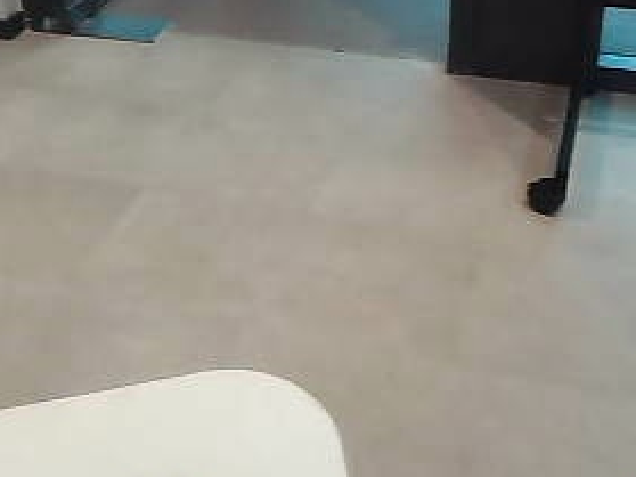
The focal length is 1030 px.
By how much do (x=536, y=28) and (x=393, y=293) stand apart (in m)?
0.807

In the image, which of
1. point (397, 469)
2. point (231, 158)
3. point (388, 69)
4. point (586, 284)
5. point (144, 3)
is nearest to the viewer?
point (397, 469)

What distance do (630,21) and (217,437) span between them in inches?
74.09

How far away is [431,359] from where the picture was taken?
1481 mm

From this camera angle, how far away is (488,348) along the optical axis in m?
1.503

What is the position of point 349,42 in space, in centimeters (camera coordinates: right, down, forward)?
(7.5, -45.6, 238.9)

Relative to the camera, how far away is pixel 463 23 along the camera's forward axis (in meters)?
2.186

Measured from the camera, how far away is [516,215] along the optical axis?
178.2cm

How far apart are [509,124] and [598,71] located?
0.240 meters

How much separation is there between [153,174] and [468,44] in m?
0.756

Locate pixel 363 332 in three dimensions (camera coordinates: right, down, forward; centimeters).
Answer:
(6.5, 13.4, 152.9)

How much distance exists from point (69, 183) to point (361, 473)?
86.5 cm

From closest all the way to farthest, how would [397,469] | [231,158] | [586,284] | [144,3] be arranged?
[397,469] → [586,284] → [231,158] → [144,3]

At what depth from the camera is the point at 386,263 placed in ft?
5.472

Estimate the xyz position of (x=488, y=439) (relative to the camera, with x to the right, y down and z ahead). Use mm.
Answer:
(214, 250, 1356)

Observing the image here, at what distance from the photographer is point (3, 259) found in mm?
1695

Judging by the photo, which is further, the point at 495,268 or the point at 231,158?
the point at 231,158

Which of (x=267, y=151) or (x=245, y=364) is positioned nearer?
(x=245, y=364)

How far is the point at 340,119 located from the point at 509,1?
16.87 inches

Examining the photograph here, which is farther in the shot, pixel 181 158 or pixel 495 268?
pixel 181 158

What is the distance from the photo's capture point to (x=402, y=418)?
4.556 feet

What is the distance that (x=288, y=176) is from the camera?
74.58 inches

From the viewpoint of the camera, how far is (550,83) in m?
2.185
